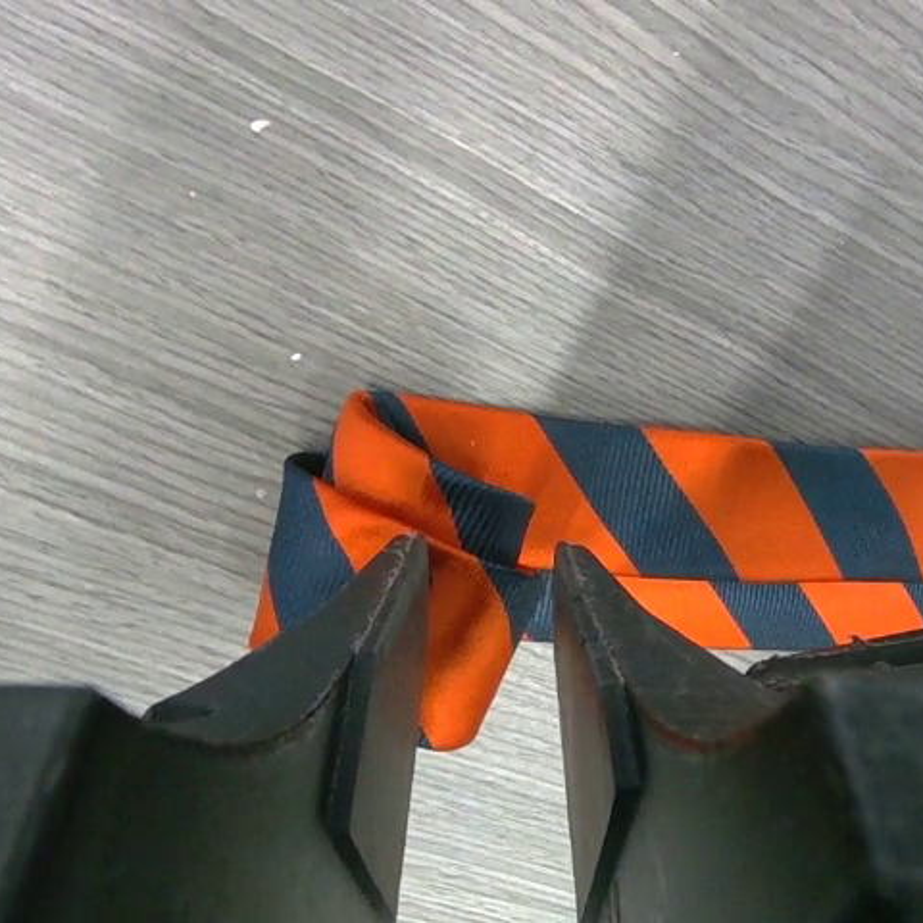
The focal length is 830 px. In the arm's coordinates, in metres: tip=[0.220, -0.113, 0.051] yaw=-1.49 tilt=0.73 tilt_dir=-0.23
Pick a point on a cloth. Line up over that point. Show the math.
Cloth: at (791, 547)
Where the gripper would land: (459, 535)
Gap right in the picture ≈ 0.082 m
Gap up in the picture ≈ -0.011 m
Picture right, in the arm's axes = (cos(yaw), sin(yaw)) = (cos(-1.49), sin(-1.49)) = (0.081, -0.997)
Picture up, in the arm's axes = (-sin(yaw), cos(yaw)) = (0.997, 0.081)
Move = gap right × picture right + gap up × picture up = 0.082 × (0.081, -0.997) + (-0.011) × (0.997, 0.081) = (-0.004, -0.083) m
New position = tip + move = (0.220, -0.113) + (-0.004, -0.083) = (0.216, -0.196) m
Length of the move = √((-0.004)² + (-0.083)²) = 0.083 m
Lined up already (within 0.02 m)? 0.083 ≥ 0.02, so no
